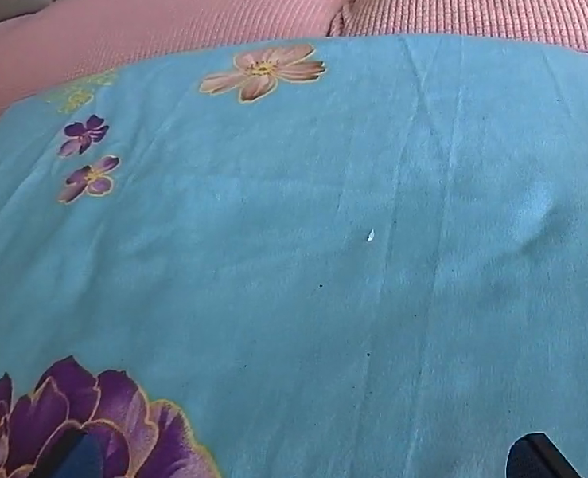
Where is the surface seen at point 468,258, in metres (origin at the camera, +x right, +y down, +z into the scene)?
(0.072, 0.007, 0.192)

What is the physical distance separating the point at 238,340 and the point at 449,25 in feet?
1.103

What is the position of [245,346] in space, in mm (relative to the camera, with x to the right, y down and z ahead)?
(-19, 41, 185)

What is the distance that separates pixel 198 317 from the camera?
0.651 feet

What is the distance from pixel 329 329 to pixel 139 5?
568 mm

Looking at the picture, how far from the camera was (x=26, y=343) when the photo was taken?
0.678 ft

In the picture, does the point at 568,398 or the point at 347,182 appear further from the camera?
the point at 347,182

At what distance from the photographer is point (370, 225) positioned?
0.708ft

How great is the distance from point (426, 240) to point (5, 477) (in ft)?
0.670

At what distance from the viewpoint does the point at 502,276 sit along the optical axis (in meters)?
0.182

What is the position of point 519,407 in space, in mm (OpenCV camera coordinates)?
(76, 55, 144)

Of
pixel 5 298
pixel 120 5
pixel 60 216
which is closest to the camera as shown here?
pixel 5 298

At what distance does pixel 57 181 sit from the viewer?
298 millimetres

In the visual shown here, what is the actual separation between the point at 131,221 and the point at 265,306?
10.1cm

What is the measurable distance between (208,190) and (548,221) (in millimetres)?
169

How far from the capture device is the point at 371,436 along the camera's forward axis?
0.489 ft

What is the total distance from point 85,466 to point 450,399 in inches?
4.56

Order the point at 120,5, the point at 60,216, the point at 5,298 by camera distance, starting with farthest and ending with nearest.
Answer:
the point at 120,5 → the point at 60,216 → the point at 5,298

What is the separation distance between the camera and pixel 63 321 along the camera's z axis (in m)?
0.212

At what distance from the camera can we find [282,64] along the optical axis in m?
0.342

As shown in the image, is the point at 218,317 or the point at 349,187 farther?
the point at 349,187

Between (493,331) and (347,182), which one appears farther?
(347,182)

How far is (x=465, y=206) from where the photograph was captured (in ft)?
0.697
